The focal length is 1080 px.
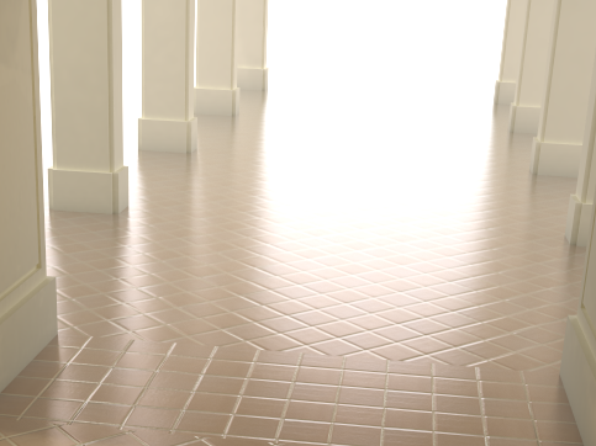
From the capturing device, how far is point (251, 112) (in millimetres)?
19171

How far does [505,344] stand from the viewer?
782 centimetres

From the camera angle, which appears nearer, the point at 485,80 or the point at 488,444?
the point at 488,444

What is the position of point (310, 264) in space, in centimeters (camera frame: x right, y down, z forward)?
(11, 38, 971)

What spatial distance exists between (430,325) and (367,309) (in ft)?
1.85

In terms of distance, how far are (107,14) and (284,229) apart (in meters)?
2.72

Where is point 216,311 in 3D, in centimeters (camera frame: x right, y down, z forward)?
(-63, 68, 828)

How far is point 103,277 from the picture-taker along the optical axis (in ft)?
29.5

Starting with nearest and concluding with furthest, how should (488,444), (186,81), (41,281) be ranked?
1. (488,444)
2. (41,281)
3. (186,81)

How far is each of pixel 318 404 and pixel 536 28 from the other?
1264 centimetres

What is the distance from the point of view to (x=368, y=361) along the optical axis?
7.35m

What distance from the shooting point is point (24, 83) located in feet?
22.5

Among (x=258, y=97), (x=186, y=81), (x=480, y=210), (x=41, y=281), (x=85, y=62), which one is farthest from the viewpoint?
(x=258, y=97)

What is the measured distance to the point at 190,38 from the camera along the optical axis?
14.8 metres

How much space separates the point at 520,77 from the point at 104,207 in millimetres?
9156

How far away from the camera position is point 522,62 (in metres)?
18.1

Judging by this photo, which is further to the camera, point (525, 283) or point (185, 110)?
point (185, 110)

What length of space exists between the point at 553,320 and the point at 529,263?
1732 mm

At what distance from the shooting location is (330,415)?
6401 millimetres

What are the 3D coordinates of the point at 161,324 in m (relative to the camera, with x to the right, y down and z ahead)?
(-1.01, 0.75, 7.90)

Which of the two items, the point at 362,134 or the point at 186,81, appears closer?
the point at 186,81

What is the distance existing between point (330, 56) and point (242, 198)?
1946 centimetres

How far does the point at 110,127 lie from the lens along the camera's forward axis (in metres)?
11.1
